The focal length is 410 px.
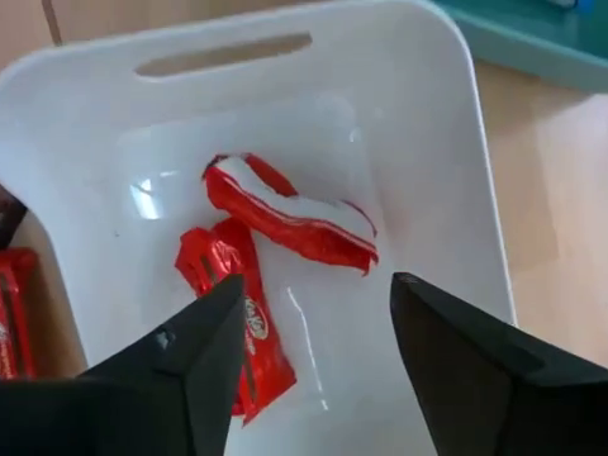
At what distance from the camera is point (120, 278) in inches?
7.08

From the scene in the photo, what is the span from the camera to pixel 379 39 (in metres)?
0.13

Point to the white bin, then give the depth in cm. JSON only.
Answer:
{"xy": [445, 51], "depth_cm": 12.5}

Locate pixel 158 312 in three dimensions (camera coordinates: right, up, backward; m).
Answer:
(-0.065, -0.037, -0.181)

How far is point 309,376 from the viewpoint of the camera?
19.8 centimetres

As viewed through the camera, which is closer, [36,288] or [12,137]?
[12,137]

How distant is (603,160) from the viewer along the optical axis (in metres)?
0.23

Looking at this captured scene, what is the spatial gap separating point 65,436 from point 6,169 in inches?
3.73

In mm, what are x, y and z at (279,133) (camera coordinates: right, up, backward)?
(-12, 43, -189)

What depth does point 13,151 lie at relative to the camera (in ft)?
0.35

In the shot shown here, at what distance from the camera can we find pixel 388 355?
205 millimetres

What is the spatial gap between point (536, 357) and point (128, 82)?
0.422 feet

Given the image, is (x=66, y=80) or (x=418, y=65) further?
(x=418, y=65)

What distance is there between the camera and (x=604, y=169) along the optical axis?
0.755 ft

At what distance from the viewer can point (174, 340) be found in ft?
0.22

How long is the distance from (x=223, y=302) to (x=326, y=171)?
0.394 ft

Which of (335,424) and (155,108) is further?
(335,424)
